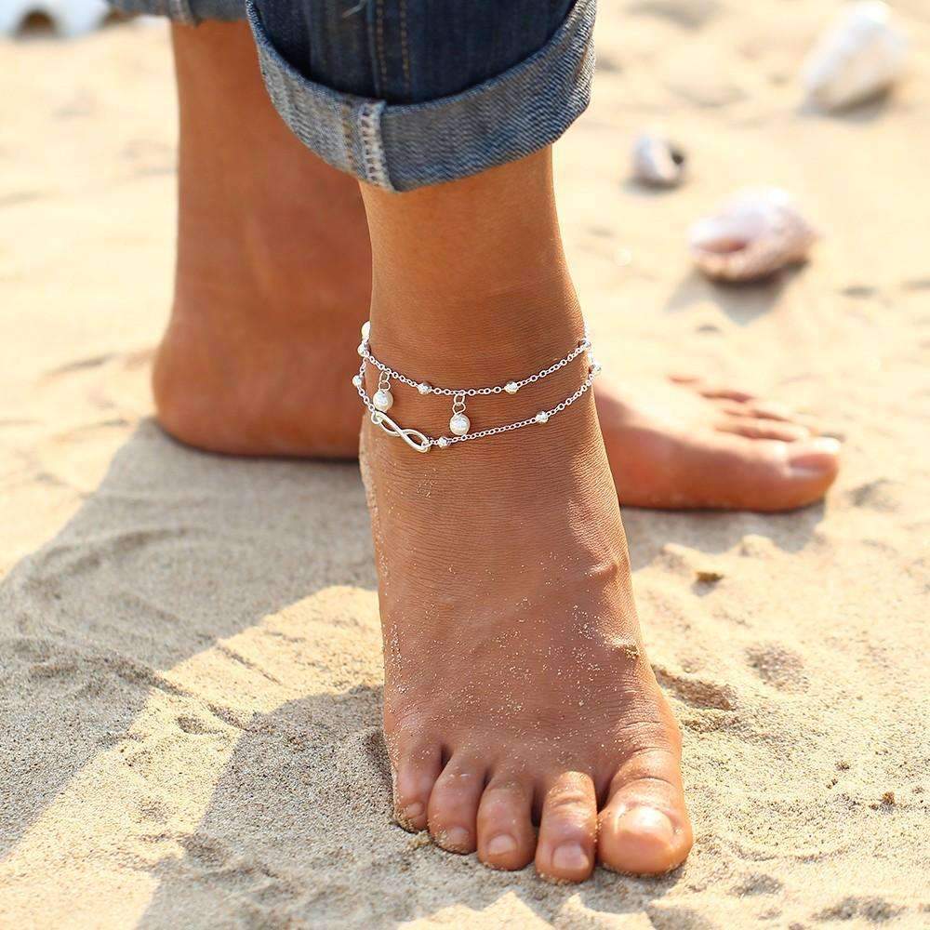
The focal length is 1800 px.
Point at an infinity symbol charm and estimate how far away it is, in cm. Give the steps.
Location: (402, 432)
Edges: (371, 415), (429, 447)
Size in pixels = sqrt((429 - 371)**2 + (447 - 415)**2) = 66 px
Physical size ~ 2.0 cm
Depth = focal length * physical size / size in pixels = 1800 * 2.0 / 66 = 54.5 cm
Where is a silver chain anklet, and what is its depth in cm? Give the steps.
Location: (458, 398)
Edges: (363, 402), (590, 387)
Size in pixels = sqrt((590 - 363)**2 + (402 - 387)**2) = 227 px
Physical size ~ 6.7 cm
Depth = focal length * physical size / size in pixels = 1800 * 6.7 / 227 = 53.1 cm
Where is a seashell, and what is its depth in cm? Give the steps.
Location: (751, 236)
Edges: (691, 253), (807, 221)
Size in pixels = sqrt((807 - 691)**2 + (253 - 221)**2) = 120 px
Physical size ~ 5.4 cm
Depth = focal length * physical size / size in pixels = 1800 * 5.4 / 120 = 81.0 cm
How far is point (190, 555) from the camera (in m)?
0.618
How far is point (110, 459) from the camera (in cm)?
67.6
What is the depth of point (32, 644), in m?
0.560
